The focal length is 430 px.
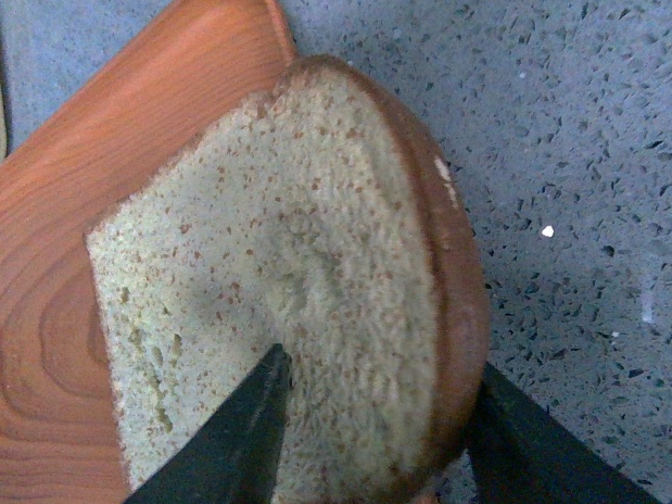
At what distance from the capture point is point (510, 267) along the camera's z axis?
4.33 inches

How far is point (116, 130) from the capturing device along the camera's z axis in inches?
7.65

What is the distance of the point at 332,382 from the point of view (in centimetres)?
8.8

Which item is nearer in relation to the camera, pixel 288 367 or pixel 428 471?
pixel 428 471

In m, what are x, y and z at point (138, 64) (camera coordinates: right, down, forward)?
(-0.084, -0.080, 0.184)

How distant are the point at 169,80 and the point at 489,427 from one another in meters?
0.173

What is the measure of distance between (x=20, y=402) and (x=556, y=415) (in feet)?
0.817

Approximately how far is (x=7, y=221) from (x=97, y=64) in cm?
10.3

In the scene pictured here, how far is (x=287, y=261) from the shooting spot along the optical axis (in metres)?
0.099

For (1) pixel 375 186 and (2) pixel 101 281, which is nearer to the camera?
(1) pixel 375 186

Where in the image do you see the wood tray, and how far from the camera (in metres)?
(153, 115), 0.183 metres

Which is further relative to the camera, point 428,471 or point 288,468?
point 288,468

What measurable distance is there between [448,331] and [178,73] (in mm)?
160

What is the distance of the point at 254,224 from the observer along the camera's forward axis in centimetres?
10.7

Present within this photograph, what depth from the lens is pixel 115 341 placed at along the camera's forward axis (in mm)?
144

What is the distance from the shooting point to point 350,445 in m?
0.084

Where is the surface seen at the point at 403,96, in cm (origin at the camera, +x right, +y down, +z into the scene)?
(2.0, -4.6, 12.8)

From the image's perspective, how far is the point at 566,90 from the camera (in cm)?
10.7
